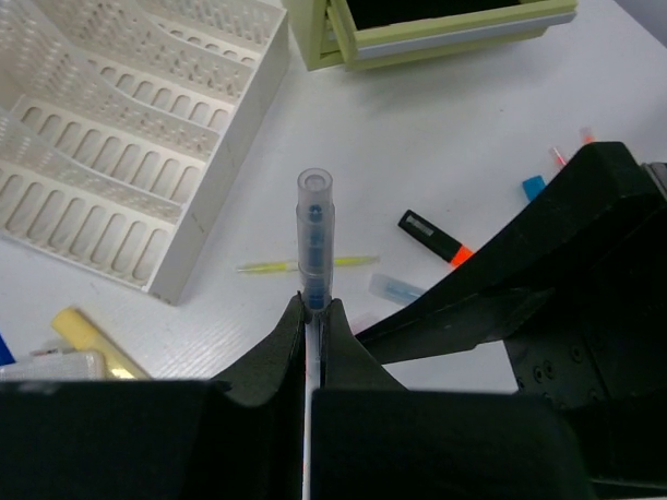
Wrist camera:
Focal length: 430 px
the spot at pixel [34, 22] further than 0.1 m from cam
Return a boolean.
True
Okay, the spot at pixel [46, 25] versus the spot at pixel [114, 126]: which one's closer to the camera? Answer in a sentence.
Between the spot at pixel [46, 25] and the spot at pixel [114, 126], the lens is nearest to the spot at pixel [46, 25].
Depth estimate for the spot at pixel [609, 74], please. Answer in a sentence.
From the viewpoint of this photo, the spot at pixel [609, 74] is 0.59 m away.
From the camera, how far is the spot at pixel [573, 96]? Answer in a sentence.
From where the picture was taken, the spot at pixel [573, 96] is about 0.57 m away.
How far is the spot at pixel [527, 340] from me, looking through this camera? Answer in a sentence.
The distance between the lens and the spot at pixel [527, 340] is 0.17 m.
